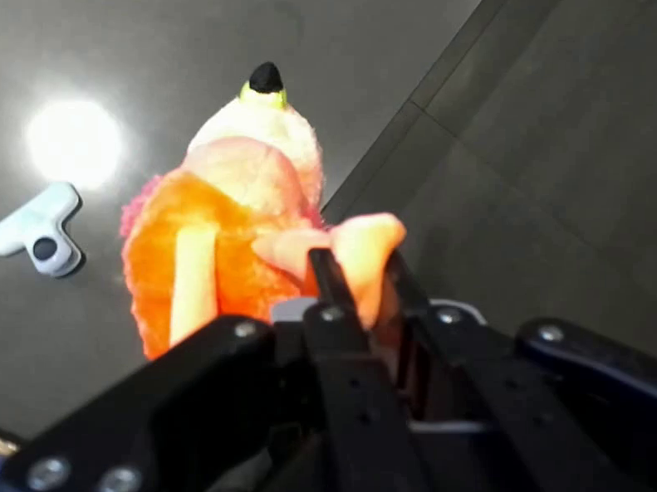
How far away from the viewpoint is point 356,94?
0.584 metres

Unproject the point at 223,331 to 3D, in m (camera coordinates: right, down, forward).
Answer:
(-0.021, 0.017, 0.117)

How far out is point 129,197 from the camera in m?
0.538

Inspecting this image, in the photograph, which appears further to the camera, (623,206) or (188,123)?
(623,206)

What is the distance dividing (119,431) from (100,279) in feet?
1.565

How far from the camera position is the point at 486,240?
147.0 centimetres

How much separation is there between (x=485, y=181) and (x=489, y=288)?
0.249 m

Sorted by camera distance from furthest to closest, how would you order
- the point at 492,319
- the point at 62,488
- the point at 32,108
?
the point at 492,319 → the point at 32,108 → the point at 62,488

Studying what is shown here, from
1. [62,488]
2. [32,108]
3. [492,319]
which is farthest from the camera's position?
[492,319]

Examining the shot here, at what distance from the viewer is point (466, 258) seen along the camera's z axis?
1.464 m

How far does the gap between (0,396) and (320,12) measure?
0.459 meters

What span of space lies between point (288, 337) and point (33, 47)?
504 millimetres

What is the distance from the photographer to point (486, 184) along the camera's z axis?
58.06 inches

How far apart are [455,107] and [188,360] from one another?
1.453 meters

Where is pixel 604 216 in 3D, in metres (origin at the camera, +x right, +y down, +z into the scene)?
(0.633, -0.069, 1.514)

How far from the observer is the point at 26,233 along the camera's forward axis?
496 millimetres

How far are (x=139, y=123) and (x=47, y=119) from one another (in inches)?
3.24

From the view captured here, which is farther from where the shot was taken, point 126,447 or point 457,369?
point 457,369

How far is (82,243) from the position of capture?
1.736ft

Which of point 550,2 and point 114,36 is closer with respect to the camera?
point 114,36

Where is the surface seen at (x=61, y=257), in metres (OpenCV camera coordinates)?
(-0.228, 0.010, 0.498)

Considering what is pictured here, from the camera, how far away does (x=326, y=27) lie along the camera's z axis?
57.7 cm

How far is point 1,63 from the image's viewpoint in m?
0.509
